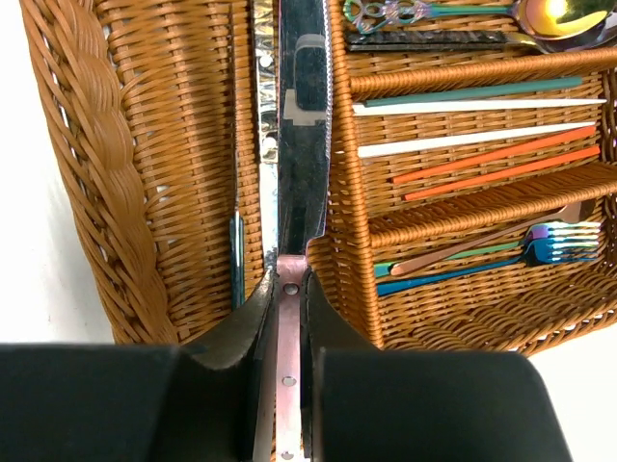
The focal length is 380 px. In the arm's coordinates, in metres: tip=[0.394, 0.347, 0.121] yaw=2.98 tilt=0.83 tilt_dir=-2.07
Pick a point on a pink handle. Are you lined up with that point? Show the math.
Pink handle: pixel (289, 335)
Where the gripper would land if lowered vertically: (249, 247)
Gap right in the picture ≈ -0.010 m, after correcting for the viewing angle (in raw pixels, the point is right of the landing spot)
Gap up in the picture ≈ -0.013 m
Picture right, in the arm's axes = (cos(yaw), sin(yaw)) = (cos(2.98), sin(2.98)) = (-0.987, 0.161)
Picture up, in the arm's axes = (-sin(yaw), cos(yaw)) = (-0.161, -0.987)
Move = gap right × picture right + gap up × picture up = -0.010 × (-0.987, 0.161) + (-0.013) × (-0.161, -0.987) = (0.012, 0.011) m
Target = tip + move = (0.394, 0.347) + (0.012, 0.011) = (0.406, 0.358) m
Distance to move = √(0.012² + 0.011²) = 0.016 m
Lined up (within 0.02 m)? 0.016 < 0.02, so yes
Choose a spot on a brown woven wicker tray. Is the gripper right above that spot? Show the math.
Brown woven wicker tray: pixel (87, 145)
Where the gripper would land if lowered vertically: (249, 247)
Gap right in the picture ≈ -0.077 m
Gap up in the picture ≈ 0.052 m
Picture right, in the arm's axes = (cos(yaw), sin(yaw)) = (cos(2.98), sin(2.98)) = (-0.987, 0.161)
Picture up, in the arm's axes = (-sin(yaw), cos(yaw)) = (-0.161, -0.987)
Move = gap right × picture right + gap up × picture up = -0.077 × (-0.987, 0.161) + 0.052 × (-0.161, -0.987) = (0.068, -0.064) m
Target = tip + move = (0.394, 0.347) + (0.068, -0.064) = (0.462, 0.283) m
Distance to move = √(0.068² + (-0.064)²) = 0.093 m
Lined up (within 0.02 m)? 0.093 ≥ 0.02, so no
